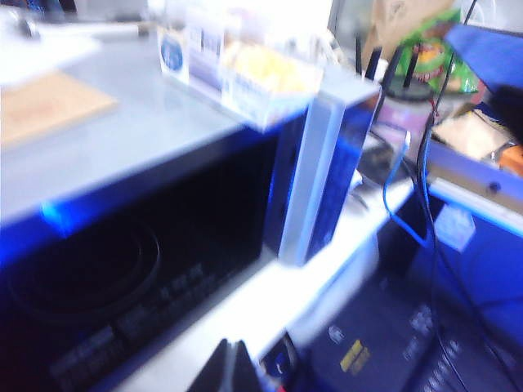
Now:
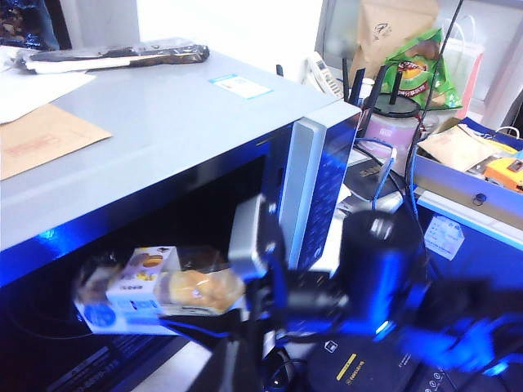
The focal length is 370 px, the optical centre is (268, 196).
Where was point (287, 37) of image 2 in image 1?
[299, 13]
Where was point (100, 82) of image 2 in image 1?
[107, 51]
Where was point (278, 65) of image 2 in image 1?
[291, 40]
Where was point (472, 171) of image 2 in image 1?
[487, 159]
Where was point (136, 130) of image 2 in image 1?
[144, 100]
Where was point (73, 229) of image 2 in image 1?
[77, 204]
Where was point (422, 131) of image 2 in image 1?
[436, 116]
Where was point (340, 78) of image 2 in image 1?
[353, 59]
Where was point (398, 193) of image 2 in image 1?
[409, 179]
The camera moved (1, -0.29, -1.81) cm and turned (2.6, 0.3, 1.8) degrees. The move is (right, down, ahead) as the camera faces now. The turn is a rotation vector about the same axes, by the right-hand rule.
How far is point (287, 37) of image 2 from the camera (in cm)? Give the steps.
Same point in image 1: (299, 13)
Lens distortion: small
With the camera's turn undone = (299, 13) rotated by (-2.6, -0.3, -1.8) degrees = (291, 33)
Disparity in x = 291 - 287 = 4 px, too small to triangulate
Depth ≈ 96.2 cm
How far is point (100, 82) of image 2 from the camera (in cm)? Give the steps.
Same point in image 1: (107, 51)
Lens distortion: small
With the camera's turn undone = (107, 51) rotated by (-2.6, -0.3, -1.8) degrees = (103, 75)
Disparity in y = 75 - 82 = -7 px, too small to triangulate
Depth ≈ 38.1 cm
